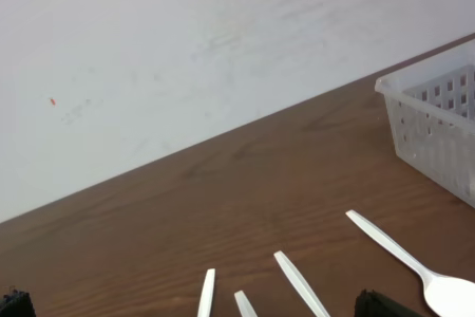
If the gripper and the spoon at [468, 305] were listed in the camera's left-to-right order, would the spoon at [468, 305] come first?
No.
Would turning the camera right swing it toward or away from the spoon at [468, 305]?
Toward.
